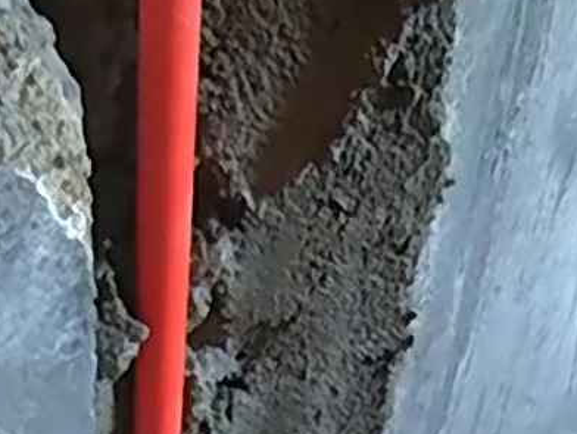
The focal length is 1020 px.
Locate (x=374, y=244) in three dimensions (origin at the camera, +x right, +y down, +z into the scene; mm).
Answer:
(30, 10, 352)

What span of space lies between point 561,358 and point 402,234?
0.599ft

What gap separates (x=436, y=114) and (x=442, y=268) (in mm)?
70

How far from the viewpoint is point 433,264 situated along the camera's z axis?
0.38 metres

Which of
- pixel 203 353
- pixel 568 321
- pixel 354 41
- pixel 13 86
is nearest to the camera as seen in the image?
pixel 13 86

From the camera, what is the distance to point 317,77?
31.7cm

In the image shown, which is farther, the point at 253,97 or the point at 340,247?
the point at 340,247

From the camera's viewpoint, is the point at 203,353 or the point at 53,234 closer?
the point at 53,234

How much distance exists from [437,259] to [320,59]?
9.9 cm

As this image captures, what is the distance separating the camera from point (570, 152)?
40.8 centimetres

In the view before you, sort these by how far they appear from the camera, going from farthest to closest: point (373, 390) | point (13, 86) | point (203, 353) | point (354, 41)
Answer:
point (373, 390), point (203, 353), point (354, 41), point (13, 86)

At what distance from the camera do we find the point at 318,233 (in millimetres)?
341

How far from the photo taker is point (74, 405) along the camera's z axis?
0.28 m

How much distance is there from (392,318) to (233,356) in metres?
0.06

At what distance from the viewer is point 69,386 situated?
27.9cm

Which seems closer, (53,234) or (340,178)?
(53,234)

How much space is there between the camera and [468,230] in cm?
38.2

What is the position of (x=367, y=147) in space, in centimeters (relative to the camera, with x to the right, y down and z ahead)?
(2.6, -2.2, 33.2)

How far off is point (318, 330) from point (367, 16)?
113 millimetres

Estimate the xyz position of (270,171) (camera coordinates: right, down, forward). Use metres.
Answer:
(-0.006, -0.014, 0.322)

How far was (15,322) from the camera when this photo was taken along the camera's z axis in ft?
0.84

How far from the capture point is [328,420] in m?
0.39

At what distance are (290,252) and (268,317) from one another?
1.01 inches
